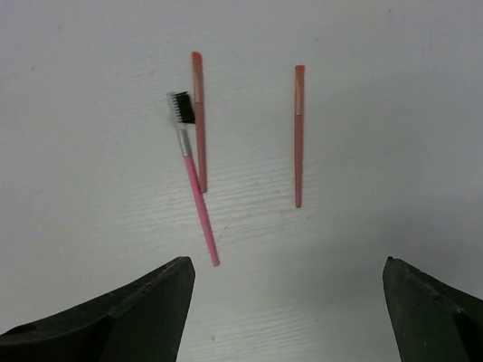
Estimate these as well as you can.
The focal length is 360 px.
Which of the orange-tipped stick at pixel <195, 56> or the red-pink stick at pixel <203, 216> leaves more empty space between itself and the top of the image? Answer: The red-pink stick
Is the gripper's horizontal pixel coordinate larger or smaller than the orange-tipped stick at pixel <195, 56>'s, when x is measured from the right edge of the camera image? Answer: Smaller
